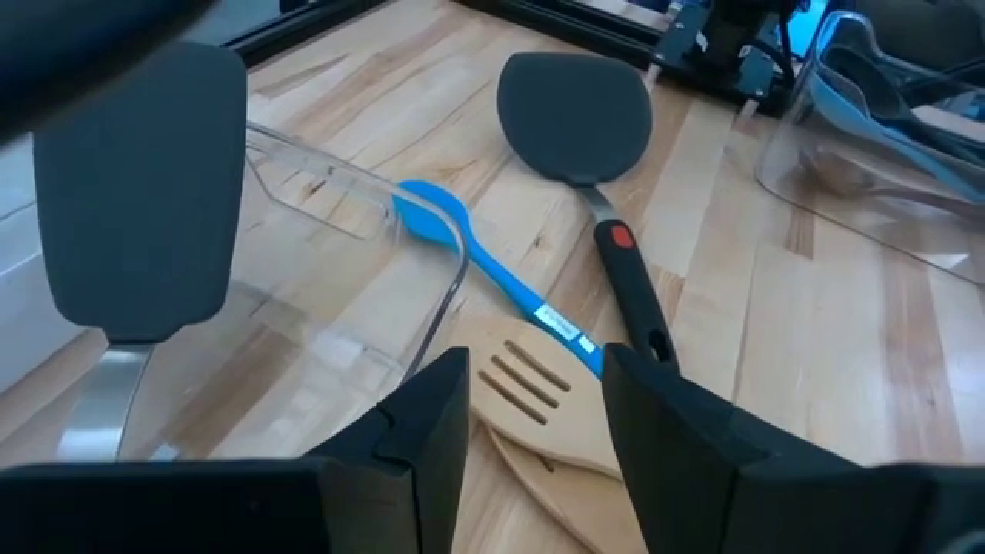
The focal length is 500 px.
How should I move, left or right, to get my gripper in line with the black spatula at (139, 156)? left
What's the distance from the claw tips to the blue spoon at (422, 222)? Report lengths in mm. around 228 mm
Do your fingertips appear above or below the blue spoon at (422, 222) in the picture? below
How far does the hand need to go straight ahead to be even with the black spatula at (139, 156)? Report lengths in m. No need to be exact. around 0.11 m
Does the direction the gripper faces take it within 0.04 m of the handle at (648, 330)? no
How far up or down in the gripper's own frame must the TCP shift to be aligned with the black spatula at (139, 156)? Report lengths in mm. 35 mm up
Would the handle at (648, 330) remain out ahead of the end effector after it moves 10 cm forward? yes
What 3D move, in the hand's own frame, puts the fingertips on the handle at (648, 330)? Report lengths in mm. 77 mm right, 69 mm down, 164 mm forward
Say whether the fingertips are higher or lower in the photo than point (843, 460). higher
